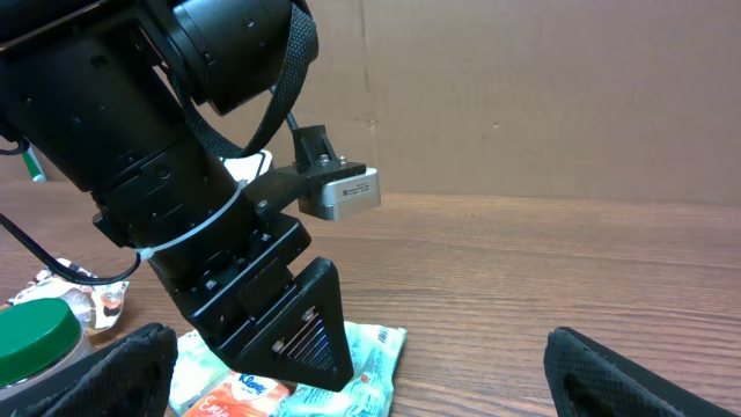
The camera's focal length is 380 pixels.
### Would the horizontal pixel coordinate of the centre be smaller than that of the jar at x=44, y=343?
No.

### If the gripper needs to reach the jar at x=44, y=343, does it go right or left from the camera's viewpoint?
Left.

